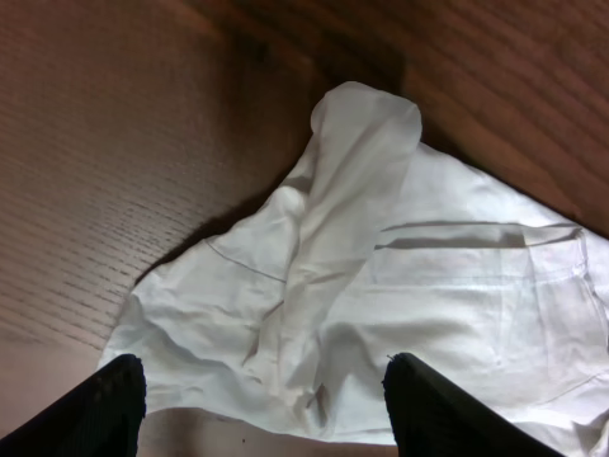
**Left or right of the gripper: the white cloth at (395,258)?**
My answer: right.

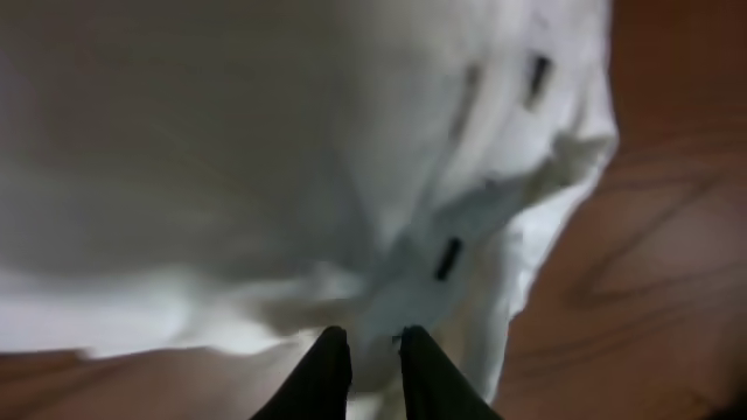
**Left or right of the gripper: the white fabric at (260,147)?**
My answer: left.

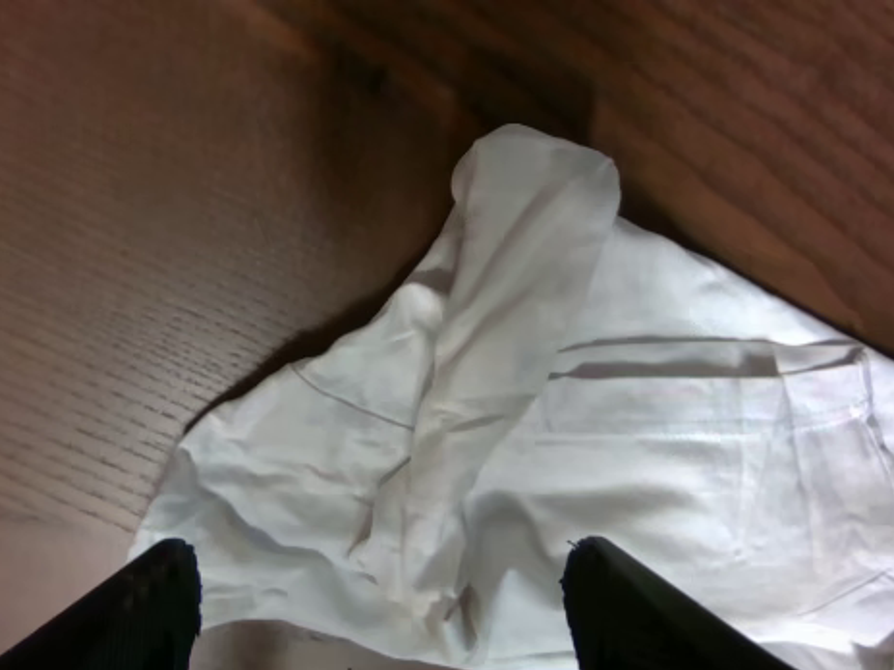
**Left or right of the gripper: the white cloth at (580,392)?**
My answer: right.

